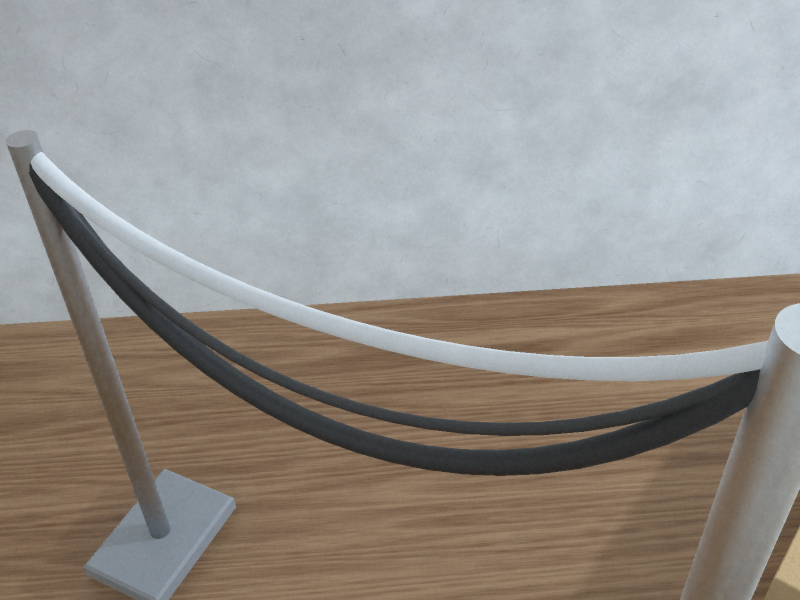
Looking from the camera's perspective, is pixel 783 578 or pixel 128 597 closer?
pixel 783 578

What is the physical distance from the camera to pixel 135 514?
657 millimetres

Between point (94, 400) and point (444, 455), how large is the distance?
0.41 metres

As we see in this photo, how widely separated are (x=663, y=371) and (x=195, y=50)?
0.62 meters

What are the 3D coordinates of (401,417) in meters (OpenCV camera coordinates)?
(0.001, 0.054, 0.433)

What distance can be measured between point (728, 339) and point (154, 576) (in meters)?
0.49

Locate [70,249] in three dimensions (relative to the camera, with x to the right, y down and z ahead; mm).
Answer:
(-165, -25, 473)

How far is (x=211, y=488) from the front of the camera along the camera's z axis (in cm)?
69.0

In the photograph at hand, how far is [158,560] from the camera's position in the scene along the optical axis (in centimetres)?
63.0

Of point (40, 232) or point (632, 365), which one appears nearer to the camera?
point (632, 365)

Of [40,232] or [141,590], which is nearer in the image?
[40,232]

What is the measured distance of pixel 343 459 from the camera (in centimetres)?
70.6

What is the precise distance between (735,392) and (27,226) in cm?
81.0

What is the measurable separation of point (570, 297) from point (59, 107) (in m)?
0.50

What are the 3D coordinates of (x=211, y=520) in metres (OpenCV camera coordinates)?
(-0.130, 0.152, 0.652)

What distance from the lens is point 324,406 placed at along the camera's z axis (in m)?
0.74

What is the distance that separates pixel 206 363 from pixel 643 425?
22.2 cm

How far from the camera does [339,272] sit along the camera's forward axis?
3.381ft

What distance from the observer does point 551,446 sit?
1.319 ft

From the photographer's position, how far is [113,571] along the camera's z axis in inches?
24.62

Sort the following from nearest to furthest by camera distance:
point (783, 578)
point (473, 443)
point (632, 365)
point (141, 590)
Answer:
1. point (632, 365)
2. point (783, 578)
3. point (141, 590)
4. point (473, 443)

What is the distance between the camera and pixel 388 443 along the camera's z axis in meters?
0.45

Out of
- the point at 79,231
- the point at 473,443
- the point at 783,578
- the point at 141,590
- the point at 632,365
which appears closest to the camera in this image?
the point at 632,365
